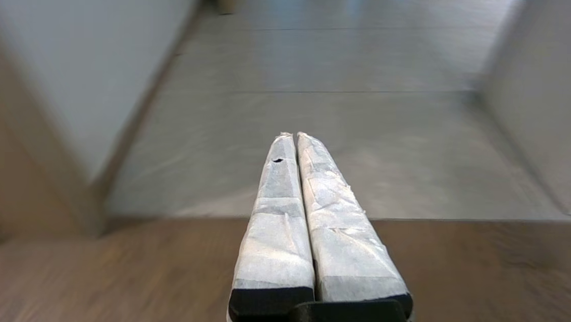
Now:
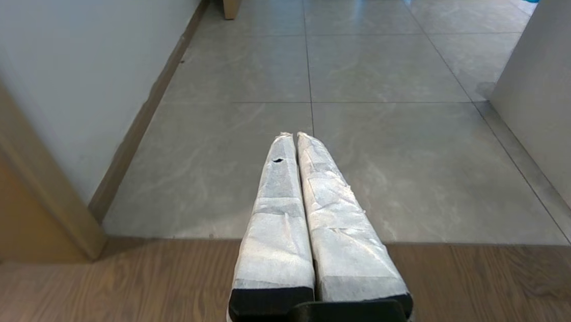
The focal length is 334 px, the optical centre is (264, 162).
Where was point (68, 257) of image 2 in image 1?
[73, 233]
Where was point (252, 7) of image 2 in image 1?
[249, 3]
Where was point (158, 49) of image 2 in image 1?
[157, 41]
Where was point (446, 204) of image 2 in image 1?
[432, 184]
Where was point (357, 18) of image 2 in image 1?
[350, 13]
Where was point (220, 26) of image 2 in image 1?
[217, 21]
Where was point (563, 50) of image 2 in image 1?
[541, 39]
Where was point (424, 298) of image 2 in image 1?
[409, 268]
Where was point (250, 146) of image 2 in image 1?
[247, 132]
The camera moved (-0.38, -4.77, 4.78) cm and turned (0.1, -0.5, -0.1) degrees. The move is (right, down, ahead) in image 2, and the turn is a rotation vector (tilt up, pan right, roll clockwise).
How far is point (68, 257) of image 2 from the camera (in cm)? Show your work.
In image 1: (73, 233)
Lens distortion: small
Corrected for the turn = (73, 233) rotated by (-0.1, 0.5, 0.1) degrees = (77, 233)
Disparity in y = 233 − 257 = -24 px
Pixels from centre = 233 − 162 = 71 px
Depth = (focal length × move down − pixels from centre × move ahead) / disparity = (334 × (-4.77) − 71 × 4.78) / (-24) = (-1593.18 − 339.38) / (-24) = -1932.56 / (-24) = 80.5 cm
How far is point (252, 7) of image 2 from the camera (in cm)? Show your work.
In image 1: (249, 3)
Lens distortion: small
Corrected for the turn = (249, 3) rotated by (-0.1, 0.5, 0.1) degrees = (252, 4)
Disparity in y = 4 − 7 = -3 px, too small to triangulate
Estimated depth ≈ 204.3 cm
